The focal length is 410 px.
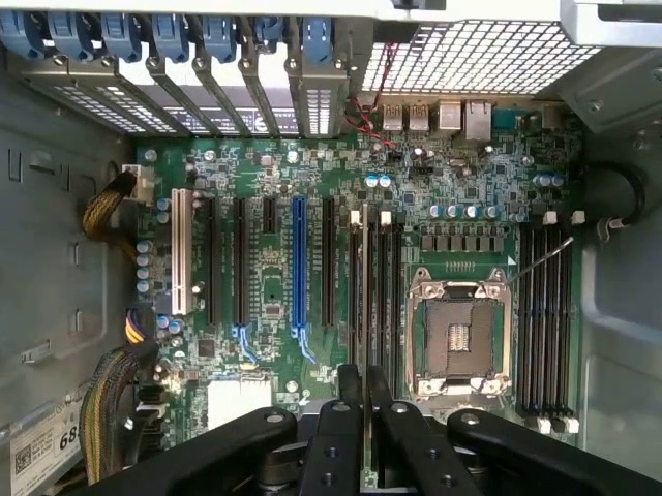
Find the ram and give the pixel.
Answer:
[364, 290]

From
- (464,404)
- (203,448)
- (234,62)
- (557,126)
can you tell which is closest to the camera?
(203,448)

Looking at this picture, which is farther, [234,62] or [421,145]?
[421,145]

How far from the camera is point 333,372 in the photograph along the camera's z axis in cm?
29.5

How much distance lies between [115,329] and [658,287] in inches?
13.25

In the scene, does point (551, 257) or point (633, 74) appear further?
point (551, 257)

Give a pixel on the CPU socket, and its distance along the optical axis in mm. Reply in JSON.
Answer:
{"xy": [457, 335], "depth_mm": 296}

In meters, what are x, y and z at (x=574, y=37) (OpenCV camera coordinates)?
(0.095, -0.084, 0.156)

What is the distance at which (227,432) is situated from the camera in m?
0.092

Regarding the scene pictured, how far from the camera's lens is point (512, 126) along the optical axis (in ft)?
0.951

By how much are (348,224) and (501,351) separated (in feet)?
0.481

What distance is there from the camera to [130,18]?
0.162 m

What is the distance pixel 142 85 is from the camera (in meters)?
0.191

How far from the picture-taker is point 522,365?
0.295 metres

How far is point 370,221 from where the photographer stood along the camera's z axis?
28.0cm

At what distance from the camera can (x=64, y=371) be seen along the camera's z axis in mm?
220

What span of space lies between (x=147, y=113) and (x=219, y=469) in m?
0.211

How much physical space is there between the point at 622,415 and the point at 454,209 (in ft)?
0.559

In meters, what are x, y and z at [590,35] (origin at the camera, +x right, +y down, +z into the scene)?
(0.102, -0.085, 0.158)
